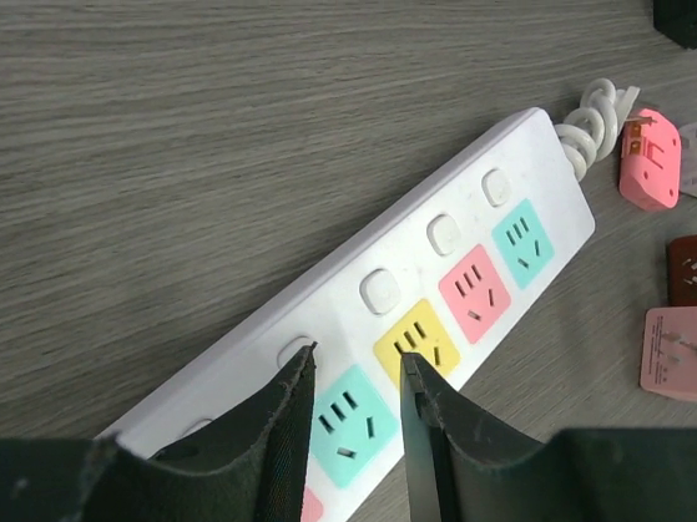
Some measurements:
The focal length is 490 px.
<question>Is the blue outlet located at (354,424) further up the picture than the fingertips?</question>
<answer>no</answer>
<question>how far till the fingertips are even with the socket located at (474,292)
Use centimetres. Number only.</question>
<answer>6.1</answer>
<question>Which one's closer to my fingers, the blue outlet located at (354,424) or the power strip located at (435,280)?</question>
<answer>blue outlet</answer>
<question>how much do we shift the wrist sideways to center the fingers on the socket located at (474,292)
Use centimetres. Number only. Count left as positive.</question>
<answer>-4.9</answer>
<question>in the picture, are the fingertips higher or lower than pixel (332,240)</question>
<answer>lower</answer>
